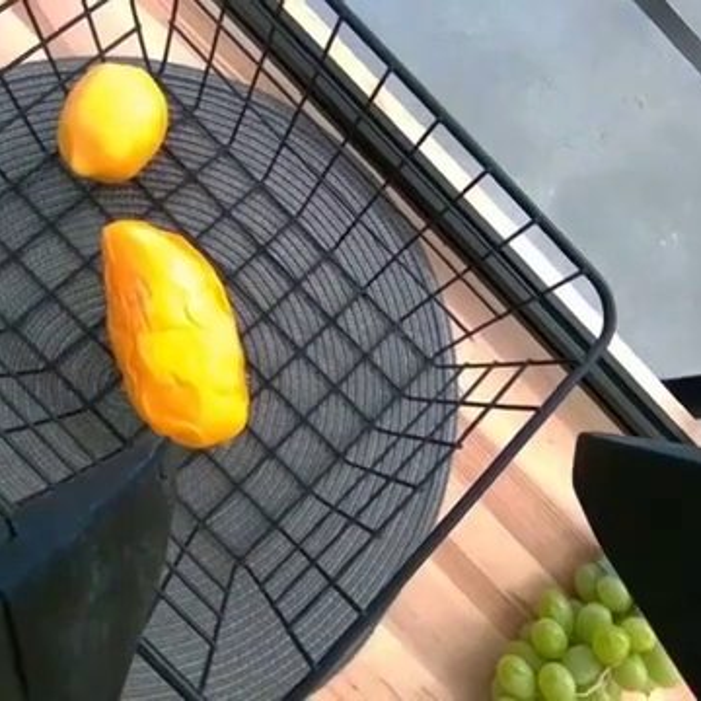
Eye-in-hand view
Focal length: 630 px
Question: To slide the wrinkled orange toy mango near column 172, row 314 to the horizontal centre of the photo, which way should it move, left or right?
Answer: right

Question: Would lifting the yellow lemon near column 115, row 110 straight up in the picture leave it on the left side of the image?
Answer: yes

